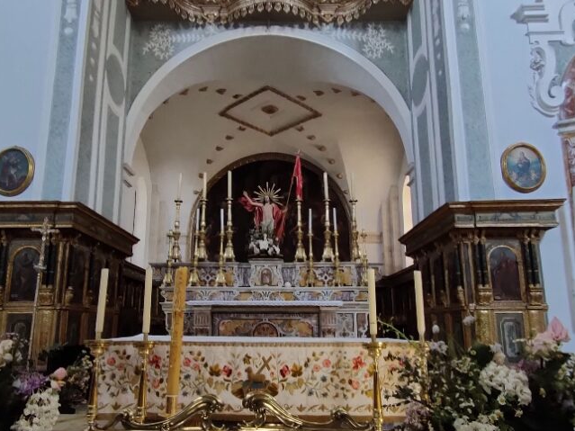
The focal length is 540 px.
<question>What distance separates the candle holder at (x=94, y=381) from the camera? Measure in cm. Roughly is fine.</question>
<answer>312</answer>
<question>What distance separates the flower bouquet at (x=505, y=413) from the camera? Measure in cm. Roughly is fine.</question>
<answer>219</answer>
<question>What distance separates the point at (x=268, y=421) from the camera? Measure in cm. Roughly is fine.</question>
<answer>230</answer>
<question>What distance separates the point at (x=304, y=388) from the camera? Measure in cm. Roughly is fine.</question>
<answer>418</answer>
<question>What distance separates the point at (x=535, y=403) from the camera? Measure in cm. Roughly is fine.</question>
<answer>222</answer>
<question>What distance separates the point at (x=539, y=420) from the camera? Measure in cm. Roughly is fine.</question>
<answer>219</answer>
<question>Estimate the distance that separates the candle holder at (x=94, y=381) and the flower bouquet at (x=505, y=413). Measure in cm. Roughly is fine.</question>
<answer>219</answer>
